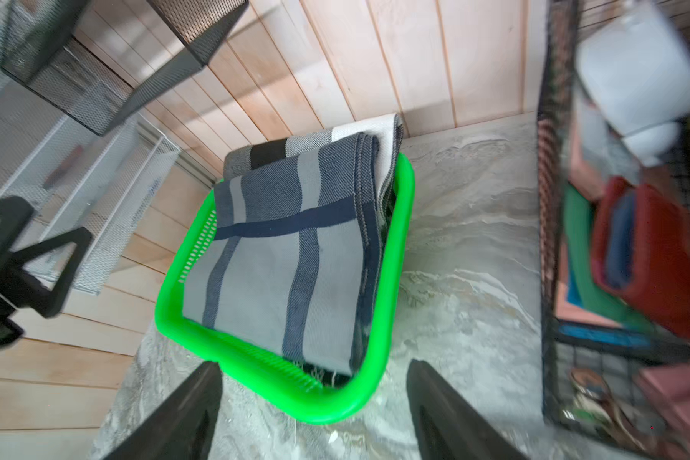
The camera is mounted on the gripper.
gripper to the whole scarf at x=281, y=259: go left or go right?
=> left
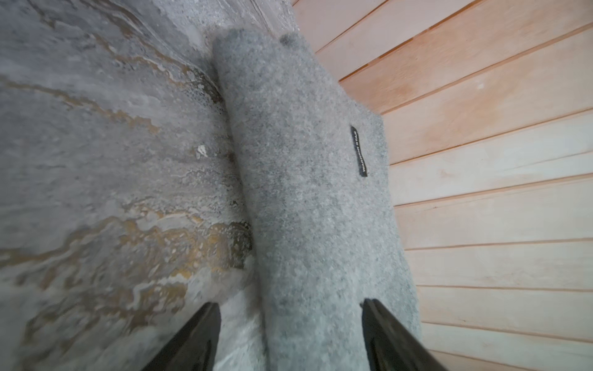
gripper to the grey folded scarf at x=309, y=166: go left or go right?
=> right
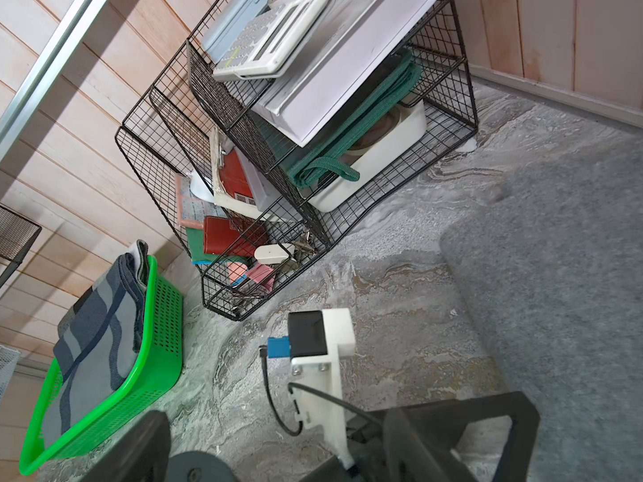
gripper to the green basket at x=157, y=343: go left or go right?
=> left
